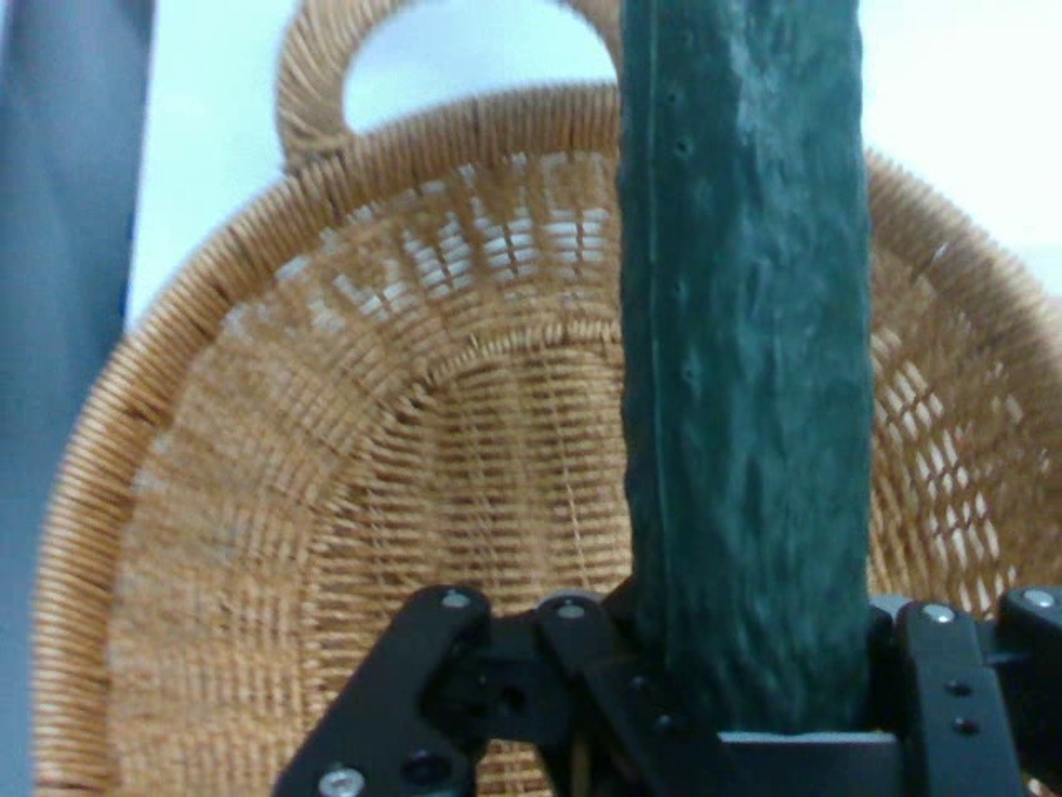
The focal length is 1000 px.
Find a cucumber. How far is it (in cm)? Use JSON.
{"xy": [742, 170], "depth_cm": 12.2}
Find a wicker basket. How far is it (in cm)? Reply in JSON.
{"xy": [359, 410], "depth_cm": 32.6}
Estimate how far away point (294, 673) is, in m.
0.30
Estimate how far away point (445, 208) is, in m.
0.30
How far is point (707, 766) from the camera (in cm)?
9.9
